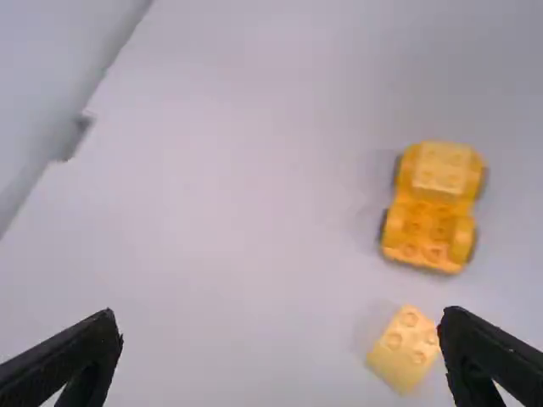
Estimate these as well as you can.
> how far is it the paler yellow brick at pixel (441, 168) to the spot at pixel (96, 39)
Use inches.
18.4
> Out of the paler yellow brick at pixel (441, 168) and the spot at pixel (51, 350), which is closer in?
spot at pixel (51, 350)
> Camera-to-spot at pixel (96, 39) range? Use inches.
17.6
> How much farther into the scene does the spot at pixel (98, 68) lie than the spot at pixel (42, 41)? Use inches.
2.8
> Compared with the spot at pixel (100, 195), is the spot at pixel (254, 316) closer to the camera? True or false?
True.
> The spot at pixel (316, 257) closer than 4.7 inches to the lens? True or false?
False.
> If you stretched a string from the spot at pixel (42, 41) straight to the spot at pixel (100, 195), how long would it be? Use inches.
8.1
